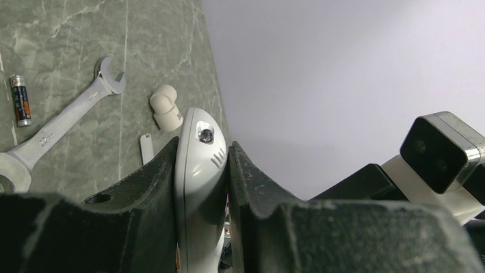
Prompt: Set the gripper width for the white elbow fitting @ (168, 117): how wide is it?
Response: Approx. 3.3 centimeters.

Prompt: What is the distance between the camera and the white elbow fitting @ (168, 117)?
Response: Approx. 43.5 centimeters.

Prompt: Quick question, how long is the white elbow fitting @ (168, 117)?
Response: Approx. 6.8 centimeters.

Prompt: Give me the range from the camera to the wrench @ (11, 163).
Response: Approx. 22.2 centimeters.

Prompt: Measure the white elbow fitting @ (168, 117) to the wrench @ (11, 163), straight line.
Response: Approx. 23.0 centimeters.

